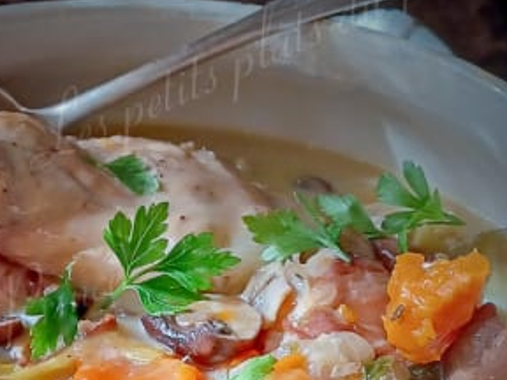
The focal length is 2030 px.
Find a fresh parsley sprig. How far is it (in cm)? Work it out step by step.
Position in the image: (349, 217)
Edge pixels: (254, 238), (440, 197)
Size in pixels = sqrt((440 - 254)^2 + (238 - 197)^2) = 190 px
Physical size ≈ 4.9 cm
Depth = focal length * physical size / size in pixels = 2030 * 4.9 / 190 = 52.4 cm
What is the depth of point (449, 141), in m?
0.561
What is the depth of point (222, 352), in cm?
48.7
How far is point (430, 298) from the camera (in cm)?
47.2
